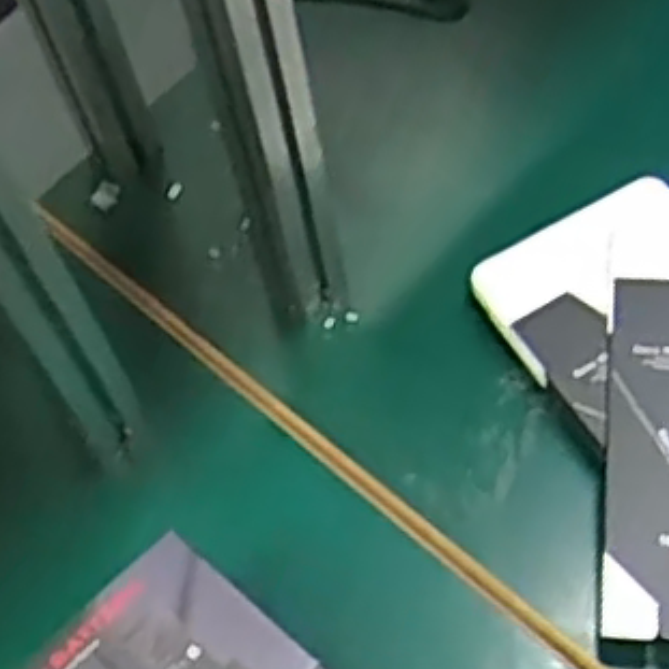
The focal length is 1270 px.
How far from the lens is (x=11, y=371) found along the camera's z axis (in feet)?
2.868

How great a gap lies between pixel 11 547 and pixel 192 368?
0.553 ft

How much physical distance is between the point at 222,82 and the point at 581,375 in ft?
0.947

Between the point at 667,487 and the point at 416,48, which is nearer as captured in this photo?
the point at 667,487

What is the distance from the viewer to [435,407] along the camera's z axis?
838 millimetres

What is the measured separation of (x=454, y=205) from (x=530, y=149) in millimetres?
76

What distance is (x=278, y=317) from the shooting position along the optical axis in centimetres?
88.9

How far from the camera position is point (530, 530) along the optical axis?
790 millimetres

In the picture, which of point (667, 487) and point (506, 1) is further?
point (506, 1)

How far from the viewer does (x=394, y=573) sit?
792mm

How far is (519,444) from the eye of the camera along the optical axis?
82.0cm

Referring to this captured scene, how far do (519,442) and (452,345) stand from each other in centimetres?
8.6

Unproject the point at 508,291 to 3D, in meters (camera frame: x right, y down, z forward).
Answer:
(0.116, -0.028, 0.850)

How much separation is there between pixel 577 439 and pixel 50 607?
36.6 centimetres

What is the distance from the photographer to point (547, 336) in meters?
0.823

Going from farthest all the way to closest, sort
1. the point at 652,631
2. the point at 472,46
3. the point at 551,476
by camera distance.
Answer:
1. the point at 472,46
2. the point at 551,476
3. the point at 652,631

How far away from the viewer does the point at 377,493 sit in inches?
31.94

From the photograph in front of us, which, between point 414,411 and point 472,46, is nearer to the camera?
point 414,411

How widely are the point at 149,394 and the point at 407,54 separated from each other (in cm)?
35.3

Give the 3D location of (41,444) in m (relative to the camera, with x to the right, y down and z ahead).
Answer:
(-0.194, 0.074, 0.860)

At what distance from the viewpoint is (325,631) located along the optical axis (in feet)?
2.613

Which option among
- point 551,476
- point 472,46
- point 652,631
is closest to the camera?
point 652,631

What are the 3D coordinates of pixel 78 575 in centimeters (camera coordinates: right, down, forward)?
(-17.0, 16.1, 84.9)
